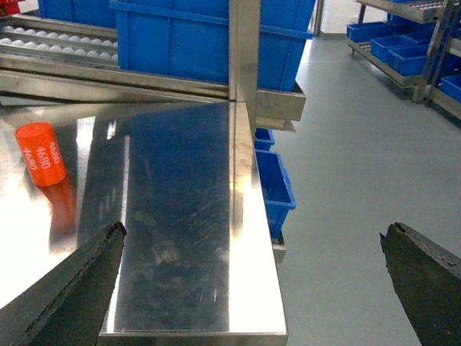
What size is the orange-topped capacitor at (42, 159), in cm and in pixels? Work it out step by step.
Physical size: about 9.0 cm
Opposite edges: (31, 124), (51, 184)
Size in the image = sqrt((51 - 31)^2 + (184 - 124)^2) = 63 px
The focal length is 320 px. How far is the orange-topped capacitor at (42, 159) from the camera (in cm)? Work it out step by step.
Depth = focal length * physical size / size in the image = 320 * 9.0 / 63 = 45.7 cm
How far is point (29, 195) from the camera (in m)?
0.449
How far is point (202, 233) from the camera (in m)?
0.385
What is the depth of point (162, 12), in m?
0.735
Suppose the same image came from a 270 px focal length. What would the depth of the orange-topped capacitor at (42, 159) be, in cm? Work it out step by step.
Depth = focal length * physical size / size in the image = 270 * 9.0 / 63 = 38.6 cm
